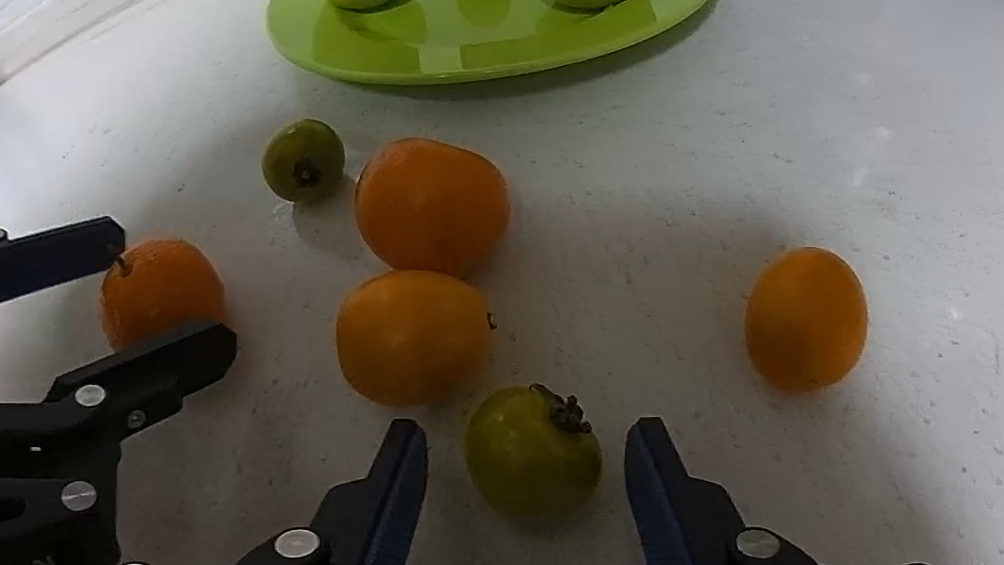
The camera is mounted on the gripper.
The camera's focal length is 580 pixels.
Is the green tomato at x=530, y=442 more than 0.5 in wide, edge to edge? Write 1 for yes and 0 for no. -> 1
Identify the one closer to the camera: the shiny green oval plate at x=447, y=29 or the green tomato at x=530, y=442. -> the green tomato
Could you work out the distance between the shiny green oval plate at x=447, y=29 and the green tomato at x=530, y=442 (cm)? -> roughly 18.9 cm
